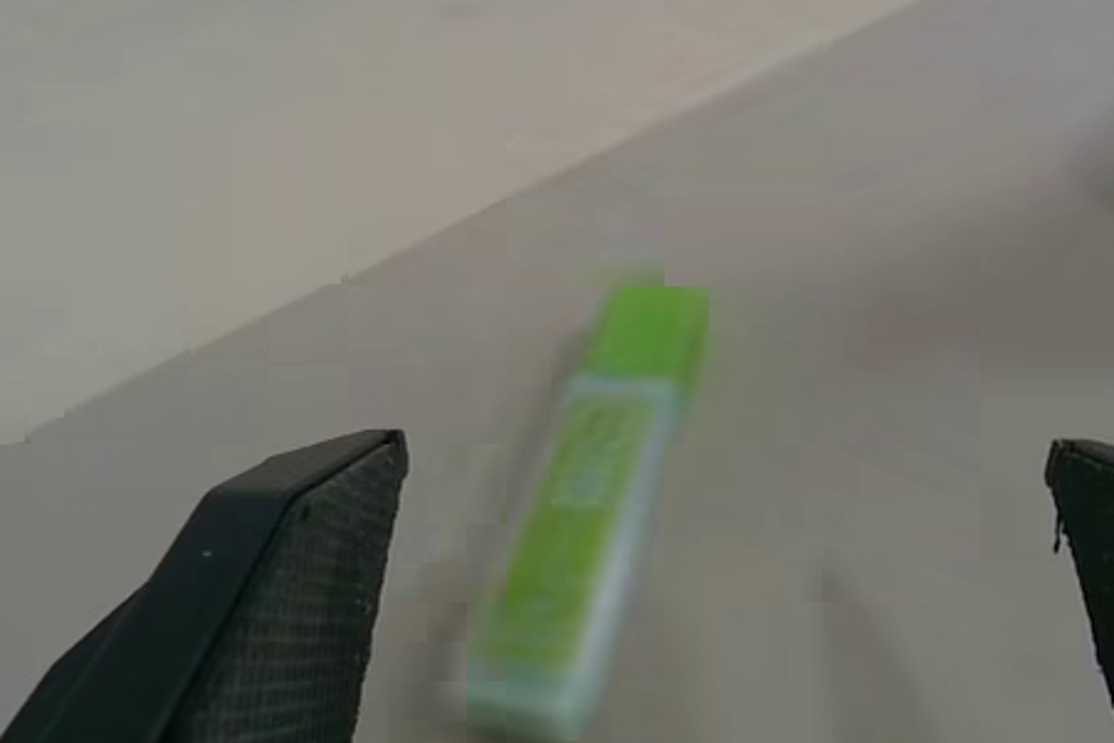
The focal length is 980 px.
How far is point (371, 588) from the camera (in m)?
0.093
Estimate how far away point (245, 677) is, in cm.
6.4
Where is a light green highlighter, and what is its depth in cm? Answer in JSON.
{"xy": [534, 662], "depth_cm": 15.5}
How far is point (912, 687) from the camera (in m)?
0.153
